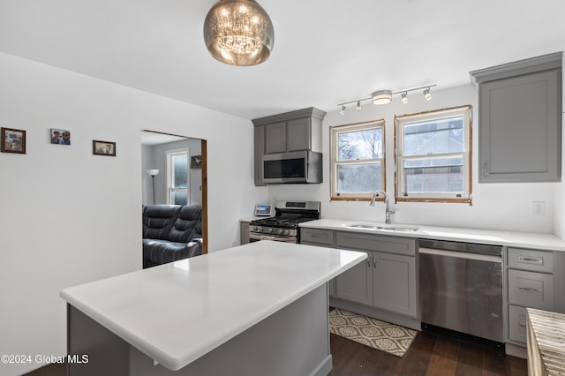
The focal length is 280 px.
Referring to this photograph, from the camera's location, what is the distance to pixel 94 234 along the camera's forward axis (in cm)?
250

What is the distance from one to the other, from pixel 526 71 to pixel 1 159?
4064 mm

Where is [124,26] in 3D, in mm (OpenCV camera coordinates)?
(-971, -993, 1743)

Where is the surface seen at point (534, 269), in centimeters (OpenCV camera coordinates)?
(189, 61, 212)

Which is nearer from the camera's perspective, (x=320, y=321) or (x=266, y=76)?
(x=320, y=321)

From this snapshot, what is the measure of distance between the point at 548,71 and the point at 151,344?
3.14 metres

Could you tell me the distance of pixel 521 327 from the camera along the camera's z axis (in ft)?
7.07

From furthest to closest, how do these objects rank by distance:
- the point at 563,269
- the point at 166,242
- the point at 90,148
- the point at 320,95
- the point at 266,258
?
the point at 166,242 → the point at 320,95 → the point at 90,148 → the point at 563,269 → the point at 266,258

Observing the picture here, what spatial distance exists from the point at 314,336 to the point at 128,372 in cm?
122

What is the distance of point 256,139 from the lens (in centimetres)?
421

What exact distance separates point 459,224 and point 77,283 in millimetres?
3635

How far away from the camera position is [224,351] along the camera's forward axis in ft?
4.00

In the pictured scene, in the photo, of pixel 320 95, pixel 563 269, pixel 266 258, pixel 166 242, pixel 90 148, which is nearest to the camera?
pixel 266 258

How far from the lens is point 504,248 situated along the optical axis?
7.29 ft

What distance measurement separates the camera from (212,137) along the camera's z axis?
142 inches

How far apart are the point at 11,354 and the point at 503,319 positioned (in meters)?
3.70

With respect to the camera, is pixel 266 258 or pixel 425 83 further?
pixel 425 83

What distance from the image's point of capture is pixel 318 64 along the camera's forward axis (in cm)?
232

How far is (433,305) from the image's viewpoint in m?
2.53

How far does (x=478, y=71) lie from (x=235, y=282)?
8.74 ft

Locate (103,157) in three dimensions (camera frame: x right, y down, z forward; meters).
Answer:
(-1.62, -0.28, 2.57)

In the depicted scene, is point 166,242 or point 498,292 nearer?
point 498,292

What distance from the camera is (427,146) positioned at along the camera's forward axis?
3168 millimetres
